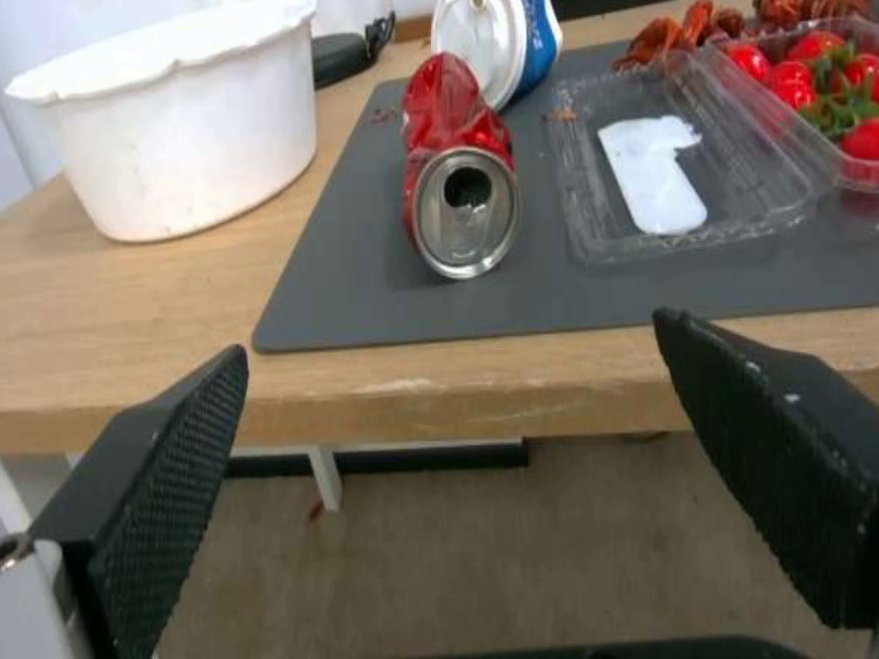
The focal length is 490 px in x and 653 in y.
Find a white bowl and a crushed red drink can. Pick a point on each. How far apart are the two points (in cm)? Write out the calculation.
White bowl: pixel (183, 117), depth ≈ 32.1 cm
Crushed red drink can: pixel (462, 196), depth ≈ 24.9 cm
Difference across the image ≈ 18.2 cm
Depth difference = 32.1 - 24.9 = 7.2 cm
Straight-line distance = sqrt(difference across the image^2 + depth difference^2) = sqrt(18.2^2 + 7.2^2) = 19.6 cm
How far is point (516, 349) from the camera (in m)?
0.219
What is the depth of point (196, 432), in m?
0.093
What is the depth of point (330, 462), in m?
1.126
